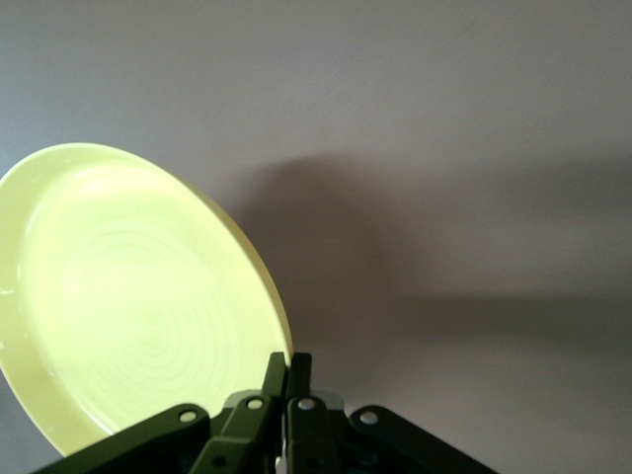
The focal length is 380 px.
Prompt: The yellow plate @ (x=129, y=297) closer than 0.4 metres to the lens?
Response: yes

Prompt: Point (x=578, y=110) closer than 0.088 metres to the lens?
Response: no

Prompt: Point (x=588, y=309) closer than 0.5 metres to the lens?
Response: yes

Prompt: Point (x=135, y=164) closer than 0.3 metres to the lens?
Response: yes

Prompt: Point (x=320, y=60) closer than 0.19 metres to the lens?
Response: no

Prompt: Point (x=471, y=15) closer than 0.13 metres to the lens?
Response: no

